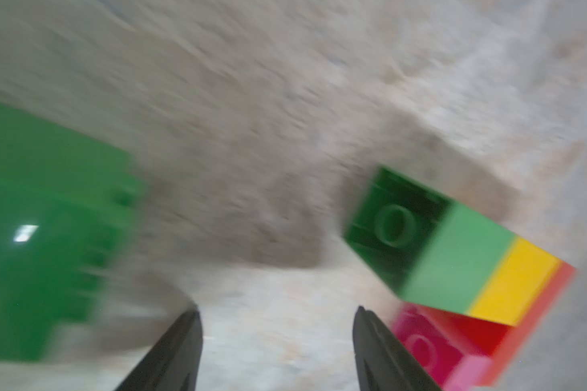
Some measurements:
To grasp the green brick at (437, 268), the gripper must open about 3.1 cm.
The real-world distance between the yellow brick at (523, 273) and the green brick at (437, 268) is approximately 4.7 cm.
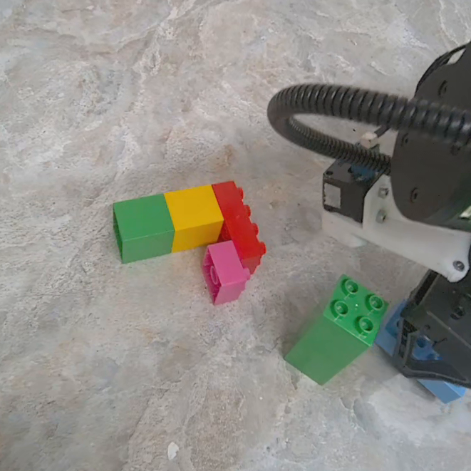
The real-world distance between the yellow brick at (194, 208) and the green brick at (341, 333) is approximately 13.3 cm.
